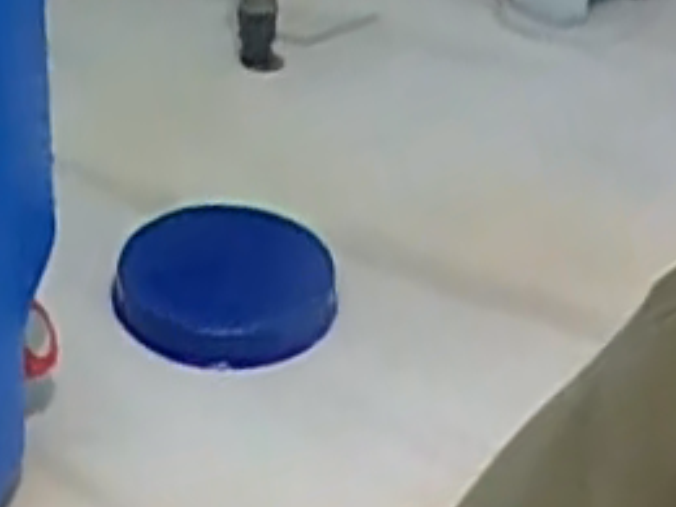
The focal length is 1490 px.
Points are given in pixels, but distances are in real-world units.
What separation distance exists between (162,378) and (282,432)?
0.068 m

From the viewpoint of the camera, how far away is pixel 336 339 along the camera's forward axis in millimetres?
791

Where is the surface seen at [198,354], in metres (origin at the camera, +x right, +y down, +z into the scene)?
(-0.073, 0.053, 0.776)

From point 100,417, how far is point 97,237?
14.02 inches

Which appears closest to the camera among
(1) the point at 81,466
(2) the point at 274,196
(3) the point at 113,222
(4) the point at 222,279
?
(1) the point at 81,466

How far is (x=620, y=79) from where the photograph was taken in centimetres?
113.4

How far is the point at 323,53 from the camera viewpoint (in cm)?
114.3

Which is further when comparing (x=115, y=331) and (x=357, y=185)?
(x=357, y=185)

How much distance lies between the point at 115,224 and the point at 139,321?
0.321 m

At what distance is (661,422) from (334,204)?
3.596 feet

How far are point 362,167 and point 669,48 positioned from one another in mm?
277

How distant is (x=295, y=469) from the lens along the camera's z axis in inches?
30.09

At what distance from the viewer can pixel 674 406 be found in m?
0.201

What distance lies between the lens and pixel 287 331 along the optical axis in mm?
790

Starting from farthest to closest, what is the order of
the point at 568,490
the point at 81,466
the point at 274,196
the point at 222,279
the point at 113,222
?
the point at 274,196 > the point at 113,222 > the point at 222,279 > the point at 81,466 > the point at 568,490

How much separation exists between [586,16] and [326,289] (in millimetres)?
420

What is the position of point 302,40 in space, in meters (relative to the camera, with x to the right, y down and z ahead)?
(-0.026, -0.158, 1.109)

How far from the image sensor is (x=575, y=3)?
1120mm

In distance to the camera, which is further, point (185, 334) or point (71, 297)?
point (71, 297)

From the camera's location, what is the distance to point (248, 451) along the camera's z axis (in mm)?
760

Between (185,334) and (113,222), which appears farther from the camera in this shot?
(113,222)

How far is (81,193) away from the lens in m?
1.020

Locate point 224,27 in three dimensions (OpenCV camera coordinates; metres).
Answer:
(-0.106, -0.212, 1.394)
